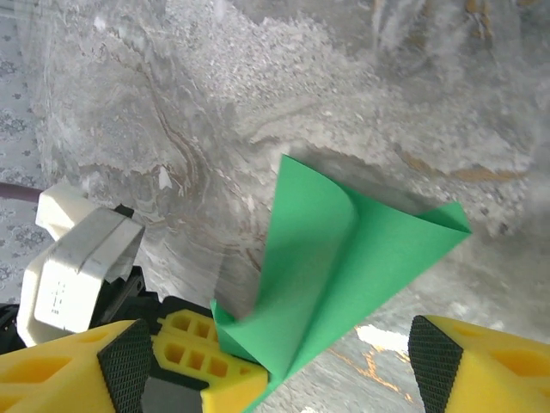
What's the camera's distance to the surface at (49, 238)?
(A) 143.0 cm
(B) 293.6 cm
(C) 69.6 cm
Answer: (C)
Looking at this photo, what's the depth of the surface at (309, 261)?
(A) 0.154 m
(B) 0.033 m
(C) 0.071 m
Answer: (A)
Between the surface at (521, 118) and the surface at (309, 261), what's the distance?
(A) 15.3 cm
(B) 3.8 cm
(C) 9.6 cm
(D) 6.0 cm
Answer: (C)
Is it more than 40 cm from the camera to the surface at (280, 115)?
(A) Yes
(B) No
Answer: (B)
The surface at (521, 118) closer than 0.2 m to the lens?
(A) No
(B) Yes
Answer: (B)
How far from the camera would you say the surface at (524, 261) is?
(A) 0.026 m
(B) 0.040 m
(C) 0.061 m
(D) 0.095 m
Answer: (D)
